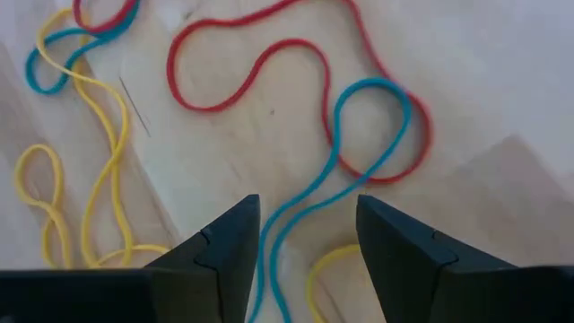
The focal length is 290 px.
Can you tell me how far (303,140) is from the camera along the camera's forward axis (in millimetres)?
119

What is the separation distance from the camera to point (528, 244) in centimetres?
9.6

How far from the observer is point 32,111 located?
0.528ft

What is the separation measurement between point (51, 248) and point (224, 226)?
0.13m

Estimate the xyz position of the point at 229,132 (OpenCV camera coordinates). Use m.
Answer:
(-0.025, -0.012, 0.128)

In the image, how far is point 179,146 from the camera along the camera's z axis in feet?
0.44

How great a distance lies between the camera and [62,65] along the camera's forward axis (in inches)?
6.14

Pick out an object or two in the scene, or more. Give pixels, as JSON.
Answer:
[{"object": "long blue band", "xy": [296, 216]}, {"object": "red band", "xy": [259, 64]}]

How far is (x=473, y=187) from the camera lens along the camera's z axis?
0.333 feet

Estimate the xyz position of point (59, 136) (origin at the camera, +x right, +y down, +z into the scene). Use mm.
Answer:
(-121, -12, 155)

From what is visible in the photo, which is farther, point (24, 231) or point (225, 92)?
point (24, 231)

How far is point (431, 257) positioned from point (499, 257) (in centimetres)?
5.4

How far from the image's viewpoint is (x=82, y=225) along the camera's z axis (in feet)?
0.48

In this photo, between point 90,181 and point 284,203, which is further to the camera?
point 90,181

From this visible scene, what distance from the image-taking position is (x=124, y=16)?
14.5cm

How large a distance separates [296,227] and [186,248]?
0.06 meters

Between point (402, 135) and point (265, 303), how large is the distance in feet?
0.28

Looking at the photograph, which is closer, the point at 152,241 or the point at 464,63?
the point at 464,63
